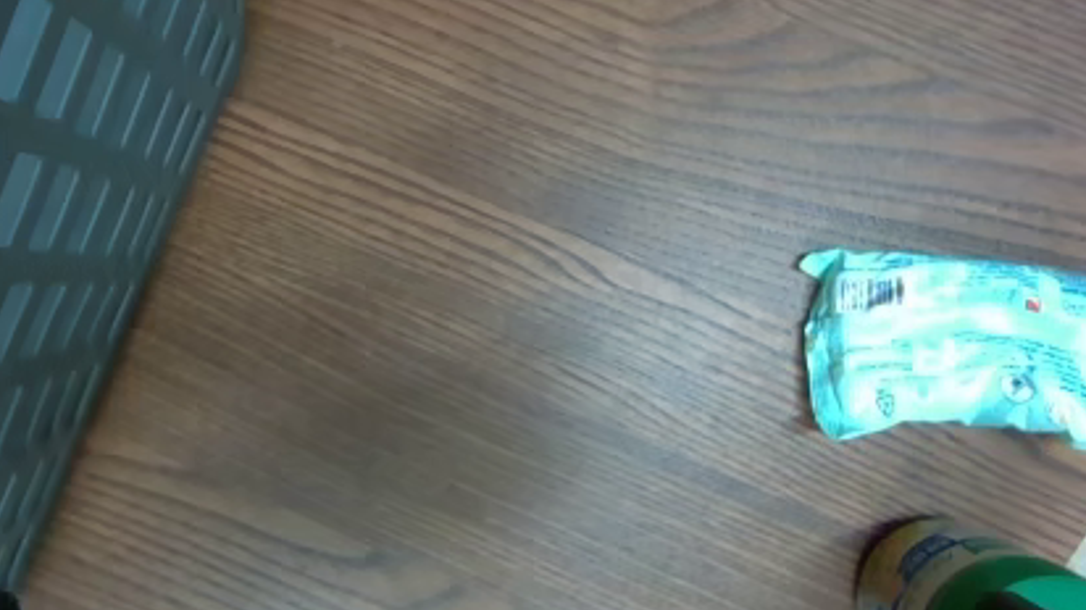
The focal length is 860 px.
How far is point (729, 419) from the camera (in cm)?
37.4
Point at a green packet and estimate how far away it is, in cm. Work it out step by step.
Location: (950, 340)
Edge pixels: (961, 423), (969, 260)
Apparent size = sqrt((969 - 961)^2 + (423 - 260)^2) = 163 px
Physical size: about 6.6 cm
Distance = focal length * physical size / apparent size = 860 * 6.6 / 163 = 34.8 cm
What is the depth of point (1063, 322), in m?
0.33
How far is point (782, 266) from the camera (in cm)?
37.1
